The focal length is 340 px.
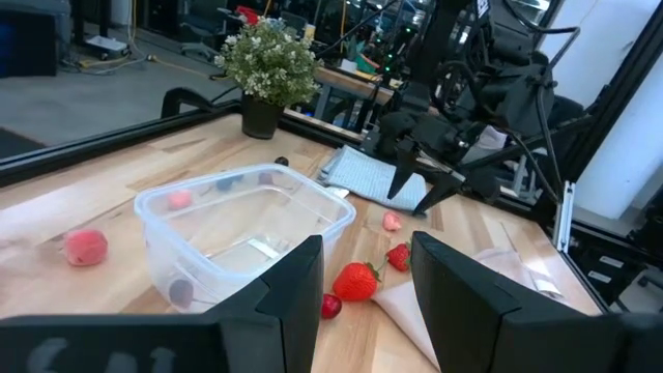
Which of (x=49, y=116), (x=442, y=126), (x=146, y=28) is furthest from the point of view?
(x=146, y=28)

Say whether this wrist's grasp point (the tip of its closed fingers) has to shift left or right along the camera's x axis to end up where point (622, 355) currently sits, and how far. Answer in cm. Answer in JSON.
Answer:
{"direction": "right", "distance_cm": 2.1}

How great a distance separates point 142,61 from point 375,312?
4.739 metres

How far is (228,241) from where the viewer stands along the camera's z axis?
1.185 ft

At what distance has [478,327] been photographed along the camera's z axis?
65mm

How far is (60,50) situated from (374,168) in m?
3.676

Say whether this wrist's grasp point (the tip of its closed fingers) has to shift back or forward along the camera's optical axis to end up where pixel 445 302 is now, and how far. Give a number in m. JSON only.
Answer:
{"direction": "back", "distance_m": 0.031}

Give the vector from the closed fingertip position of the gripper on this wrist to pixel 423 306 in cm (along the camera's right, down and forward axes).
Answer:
(1.5, 1.4, -1.5)

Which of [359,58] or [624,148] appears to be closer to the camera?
[624,148]

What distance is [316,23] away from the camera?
3.658 m

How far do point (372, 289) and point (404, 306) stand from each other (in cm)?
3.7

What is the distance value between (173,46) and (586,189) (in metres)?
5.540

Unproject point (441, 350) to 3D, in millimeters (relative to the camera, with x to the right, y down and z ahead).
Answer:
(26, 40, 83)

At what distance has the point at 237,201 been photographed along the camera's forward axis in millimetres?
344

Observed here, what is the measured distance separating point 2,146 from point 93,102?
1.023 m

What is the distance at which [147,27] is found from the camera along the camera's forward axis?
4.967 m

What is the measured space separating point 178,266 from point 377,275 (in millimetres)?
207

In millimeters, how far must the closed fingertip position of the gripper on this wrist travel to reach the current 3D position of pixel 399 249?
328

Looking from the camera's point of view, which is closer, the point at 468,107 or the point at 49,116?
the point at 468,107

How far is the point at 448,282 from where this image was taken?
0.077m

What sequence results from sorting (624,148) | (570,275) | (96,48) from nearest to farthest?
(570,275) → (624,148) → (96,48)

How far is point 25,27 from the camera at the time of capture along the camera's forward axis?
99.94 inches

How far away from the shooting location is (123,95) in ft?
9.676

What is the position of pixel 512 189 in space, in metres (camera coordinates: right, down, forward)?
(0.445, -0.001, 0.838)

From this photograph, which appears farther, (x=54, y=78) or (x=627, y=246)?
(x=54, y=78)

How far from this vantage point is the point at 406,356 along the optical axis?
29.9 cm

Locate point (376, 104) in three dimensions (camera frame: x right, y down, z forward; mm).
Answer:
(252, -518, 2036)
